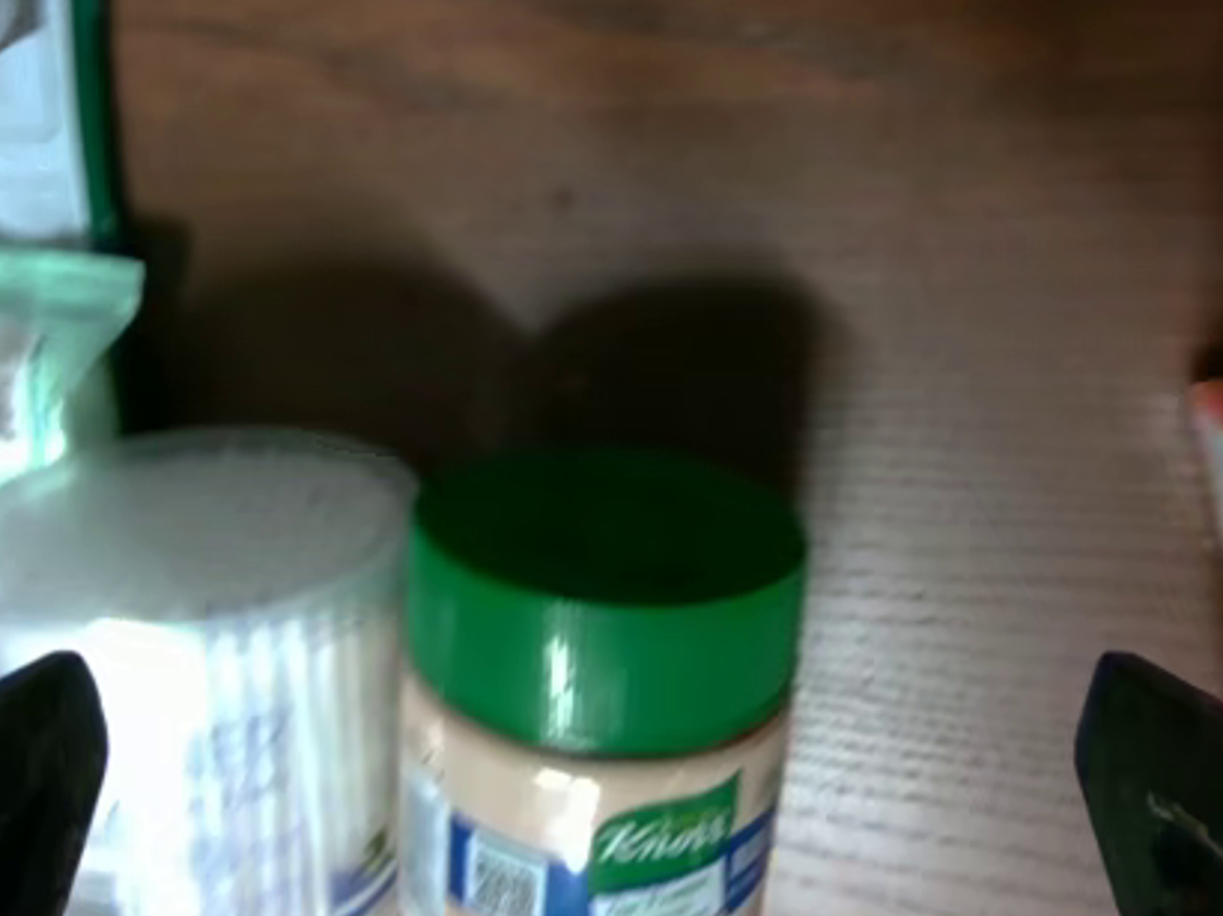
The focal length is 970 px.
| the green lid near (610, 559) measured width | 6 centimeters |
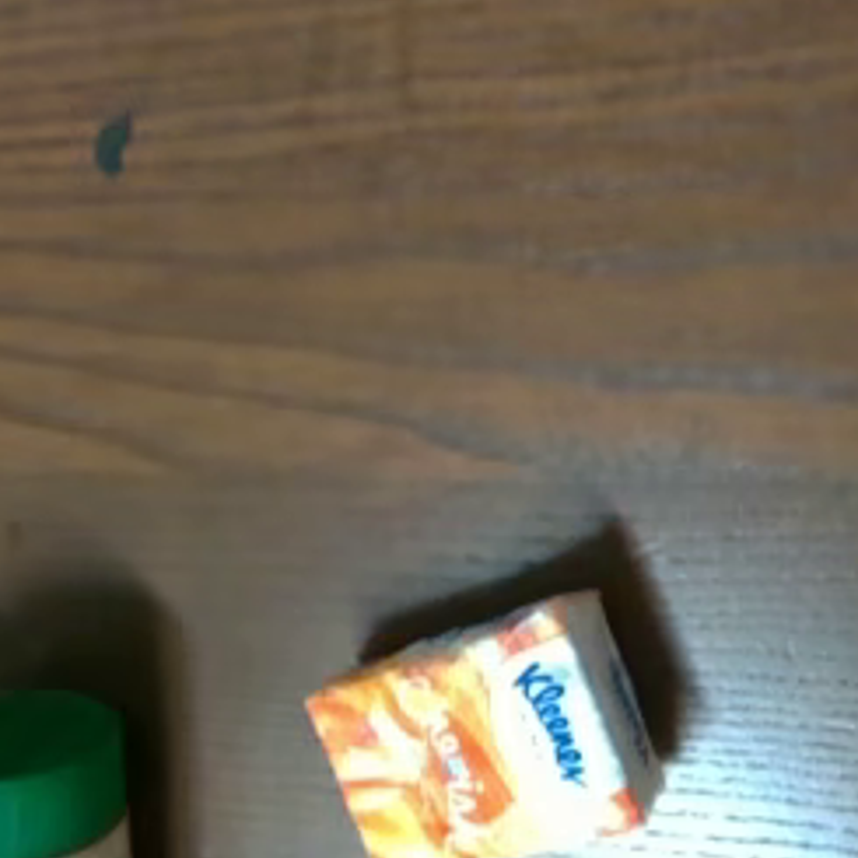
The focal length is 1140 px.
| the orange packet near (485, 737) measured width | 5 centimeters |
